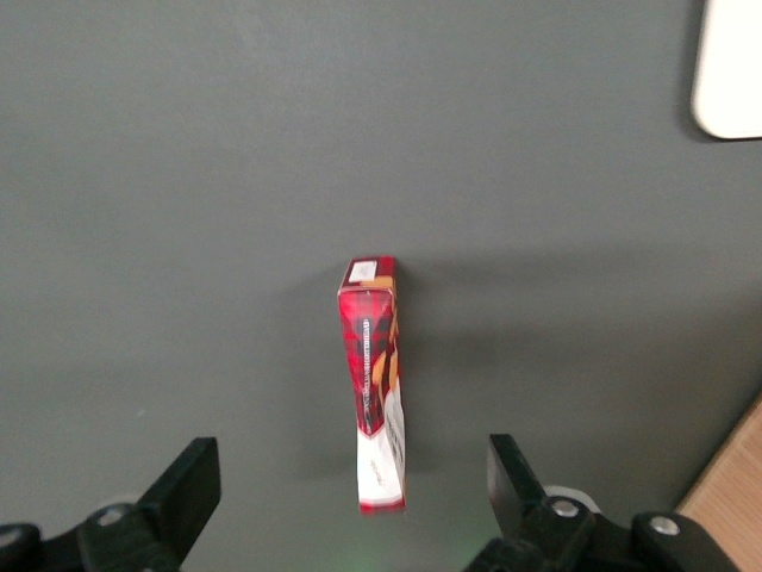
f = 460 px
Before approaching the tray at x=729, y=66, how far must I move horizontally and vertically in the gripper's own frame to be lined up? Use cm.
The gripper should go 30.1 centimetres right and 20.1 centimetres up.
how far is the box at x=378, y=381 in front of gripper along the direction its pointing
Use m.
0.172 metres forward.
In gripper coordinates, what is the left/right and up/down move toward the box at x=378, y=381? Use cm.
The in-plane displacement from the gripper axis to the box at x=378, y=381 amounts to 0.8 centimetres right and 4.3 centimetres down.
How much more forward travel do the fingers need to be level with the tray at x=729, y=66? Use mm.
About 256 millimetres.
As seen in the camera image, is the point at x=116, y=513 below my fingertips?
Yes.
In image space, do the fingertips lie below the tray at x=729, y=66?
Yes.
